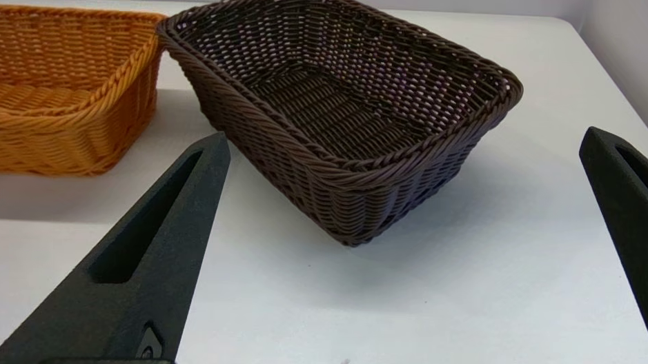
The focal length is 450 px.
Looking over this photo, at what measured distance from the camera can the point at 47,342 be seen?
67 mm

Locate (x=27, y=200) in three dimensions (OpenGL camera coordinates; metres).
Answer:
(-0.235, -0.015, -0.375)

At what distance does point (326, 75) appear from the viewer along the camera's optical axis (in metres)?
0.482

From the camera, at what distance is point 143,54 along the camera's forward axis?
392mm

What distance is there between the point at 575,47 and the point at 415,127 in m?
0.317

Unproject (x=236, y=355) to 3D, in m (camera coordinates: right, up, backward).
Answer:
(-0.050, -0.101, -0.269)

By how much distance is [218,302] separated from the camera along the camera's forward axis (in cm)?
29.6

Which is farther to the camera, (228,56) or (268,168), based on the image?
(228,56)

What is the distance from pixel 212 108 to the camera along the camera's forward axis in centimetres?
39.0

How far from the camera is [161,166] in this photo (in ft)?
1.313

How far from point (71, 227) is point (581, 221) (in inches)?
15.28

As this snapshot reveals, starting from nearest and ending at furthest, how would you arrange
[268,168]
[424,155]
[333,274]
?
1. [424,155]
2. [333,274]
3. [268,168]

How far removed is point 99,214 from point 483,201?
0.302 m

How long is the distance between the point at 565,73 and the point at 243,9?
14.78 inches

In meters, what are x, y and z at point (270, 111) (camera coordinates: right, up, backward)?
(-0.035, 0.047, -0.295)

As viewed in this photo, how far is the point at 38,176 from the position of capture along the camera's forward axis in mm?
398

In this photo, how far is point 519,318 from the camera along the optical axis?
0.274 m

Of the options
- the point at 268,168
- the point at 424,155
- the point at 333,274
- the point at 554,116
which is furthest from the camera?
the point at 554,116

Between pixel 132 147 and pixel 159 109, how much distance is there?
6.2 centimetres

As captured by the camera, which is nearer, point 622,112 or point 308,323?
point 308,323

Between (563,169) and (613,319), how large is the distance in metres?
0.148

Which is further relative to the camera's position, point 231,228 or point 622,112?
point 622,112

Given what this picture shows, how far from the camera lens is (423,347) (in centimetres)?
26.4
